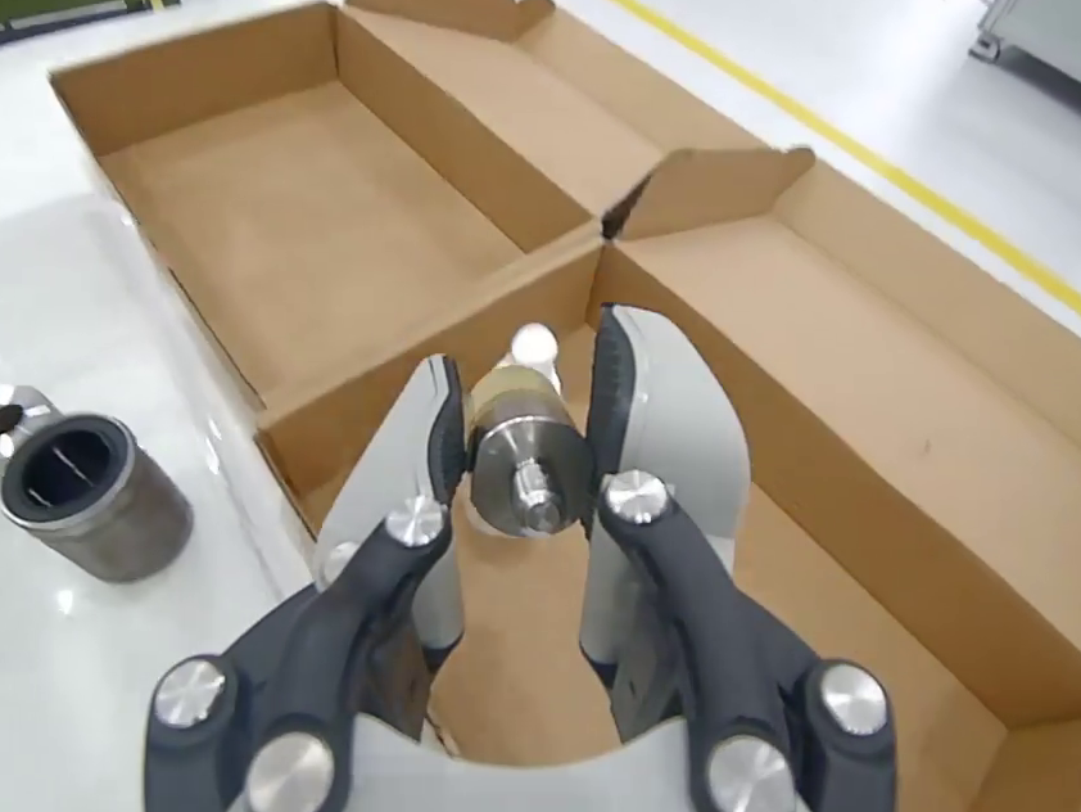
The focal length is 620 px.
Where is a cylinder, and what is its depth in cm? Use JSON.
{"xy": [103, 490], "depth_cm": 23.4}
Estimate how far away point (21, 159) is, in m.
0.437
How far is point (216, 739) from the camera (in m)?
0.065
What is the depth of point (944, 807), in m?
0.257
